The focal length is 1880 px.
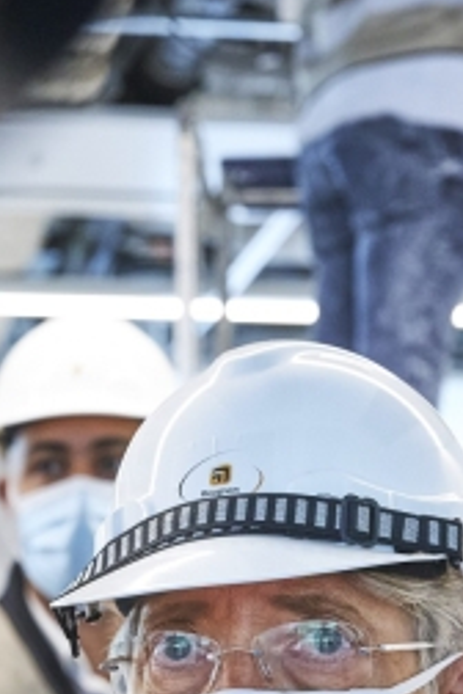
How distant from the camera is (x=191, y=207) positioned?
11.9 ft

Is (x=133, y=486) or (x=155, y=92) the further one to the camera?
(x=155, y=92)

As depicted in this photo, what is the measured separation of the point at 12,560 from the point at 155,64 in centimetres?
329

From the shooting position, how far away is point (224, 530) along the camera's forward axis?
1338 mm

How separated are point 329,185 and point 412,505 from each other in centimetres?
140

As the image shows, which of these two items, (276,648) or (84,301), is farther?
(84,301)

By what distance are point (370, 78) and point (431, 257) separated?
30cm

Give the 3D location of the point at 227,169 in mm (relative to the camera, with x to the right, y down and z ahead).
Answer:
(-10, -423, 4474)

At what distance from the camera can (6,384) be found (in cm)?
274

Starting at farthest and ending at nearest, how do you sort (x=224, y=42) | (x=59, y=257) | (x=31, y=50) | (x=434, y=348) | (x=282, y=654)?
(x=59, y=257)
(x=224, y=42)
(x=434, y=348)
(x=282, y=654)
(x=31, y=50)

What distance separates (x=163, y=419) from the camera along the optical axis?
1.44 metres

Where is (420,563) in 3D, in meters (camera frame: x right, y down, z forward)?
(0.14, 0.16, 1.40)

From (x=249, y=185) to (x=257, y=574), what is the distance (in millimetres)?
3157

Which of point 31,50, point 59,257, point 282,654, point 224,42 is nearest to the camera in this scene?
point 31,50

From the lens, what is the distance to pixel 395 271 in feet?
8.29

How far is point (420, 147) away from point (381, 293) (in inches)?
8.7

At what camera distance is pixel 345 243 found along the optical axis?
2714 mm

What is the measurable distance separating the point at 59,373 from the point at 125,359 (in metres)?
0.10

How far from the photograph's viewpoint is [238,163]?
4.47 m

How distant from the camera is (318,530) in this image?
4.35 ft

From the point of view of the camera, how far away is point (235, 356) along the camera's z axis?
4.73 feet

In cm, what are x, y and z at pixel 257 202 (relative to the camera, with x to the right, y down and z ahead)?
(6, -34, 447)

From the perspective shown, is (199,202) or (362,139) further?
(199,202)
